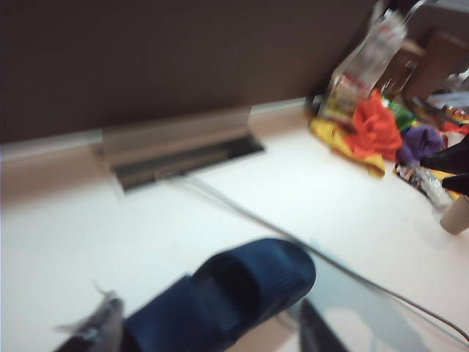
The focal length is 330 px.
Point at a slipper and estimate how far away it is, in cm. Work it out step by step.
Position in the image: (198, 307)
Endpoints: (200, 267), (244, 332)
Size in pixels = sqrt((244 - 200)^2 + (332 - 267)^2) = 78 px
Physical size: about 10.2 cm
Distance = focal length * physical size / size in pixels = 330 * 10.2 / 78 = 43.2 cm
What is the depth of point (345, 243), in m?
0.691
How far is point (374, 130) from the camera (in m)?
0.937
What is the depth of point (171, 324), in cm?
40.5
